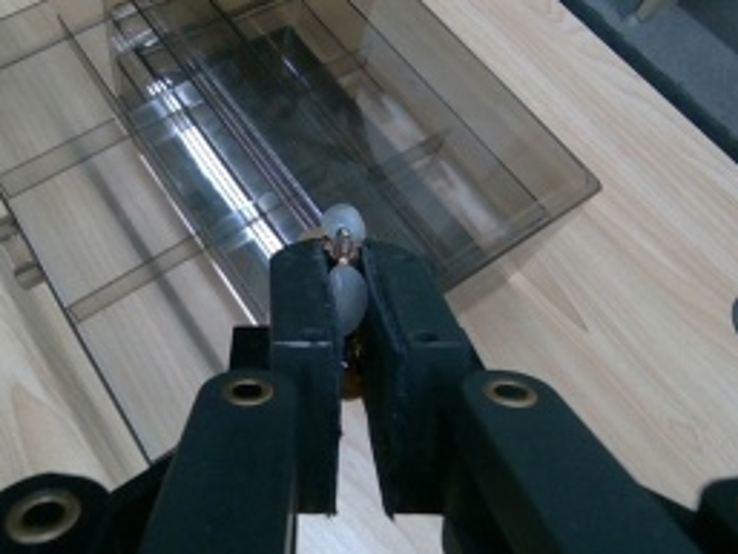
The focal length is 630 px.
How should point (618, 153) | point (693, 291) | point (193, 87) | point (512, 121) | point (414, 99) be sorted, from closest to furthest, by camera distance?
point (193, 87)
point (512, 121)
point (414, 99)
point (693, 291)
point (618, 153)

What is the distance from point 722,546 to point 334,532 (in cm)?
26.5

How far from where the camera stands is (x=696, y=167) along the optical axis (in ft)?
1.49

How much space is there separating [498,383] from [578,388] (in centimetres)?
30.9

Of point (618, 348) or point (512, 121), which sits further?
point (618, 348)

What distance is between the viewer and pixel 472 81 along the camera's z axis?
32.2 centimetres

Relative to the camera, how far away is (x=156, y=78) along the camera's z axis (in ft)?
0.99

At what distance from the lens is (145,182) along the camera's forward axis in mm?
355

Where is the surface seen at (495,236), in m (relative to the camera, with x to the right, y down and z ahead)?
(0.052, -0.017, 0.270)

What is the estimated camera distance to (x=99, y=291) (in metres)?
0.32

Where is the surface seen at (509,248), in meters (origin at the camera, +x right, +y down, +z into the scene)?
(0.057, -0.012, 0.269)

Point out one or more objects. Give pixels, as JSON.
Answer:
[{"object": "clear box", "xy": [518, 167]}]

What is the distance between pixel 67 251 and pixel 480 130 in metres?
0.23

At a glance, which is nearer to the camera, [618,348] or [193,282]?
[193,282]

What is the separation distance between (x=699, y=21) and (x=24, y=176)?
154.8 centimetres

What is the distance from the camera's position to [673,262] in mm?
414

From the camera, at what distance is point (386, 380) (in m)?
0.08

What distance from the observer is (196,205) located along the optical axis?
328 millimetres
